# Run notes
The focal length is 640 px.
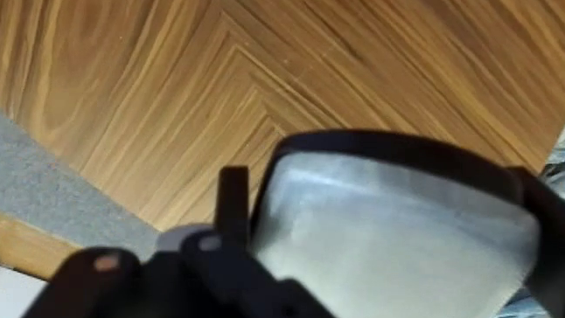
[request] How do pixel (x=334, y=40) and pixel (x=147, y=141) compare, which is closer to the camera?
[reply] pixel (x=334, y=40)
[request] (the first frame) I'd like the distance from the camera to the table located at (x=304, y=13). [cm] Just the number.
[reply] 29.1
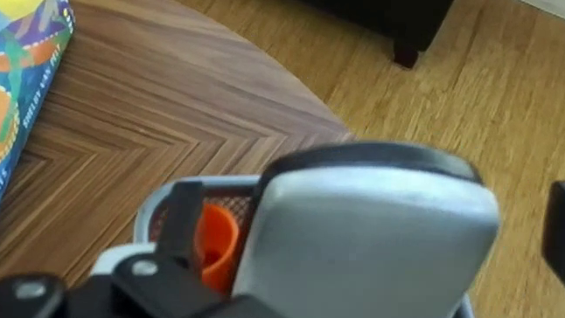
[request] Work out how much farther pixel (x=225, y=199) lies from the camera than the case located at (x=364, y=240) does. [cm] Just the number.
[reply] 16.4
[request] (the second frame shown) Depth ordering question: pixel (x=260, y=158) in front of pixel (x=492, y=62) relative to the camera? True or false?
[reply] True
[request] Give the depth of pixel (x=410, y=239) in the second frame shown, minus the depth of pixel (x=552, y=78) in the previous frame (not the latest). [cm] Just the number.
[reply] -14.7
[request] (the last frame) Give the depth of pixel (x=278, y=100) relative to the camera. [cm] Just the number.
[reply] 36.4
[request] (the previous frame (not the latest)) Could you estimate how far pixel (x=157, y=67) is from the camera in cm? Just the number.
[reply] 32.4
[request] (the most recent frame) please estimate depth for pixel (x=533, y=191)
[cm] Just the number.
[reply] 148.0
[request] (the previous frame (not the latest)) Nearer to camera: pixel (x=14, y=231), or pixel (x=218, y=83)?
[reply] pixel (x=218, y=83)
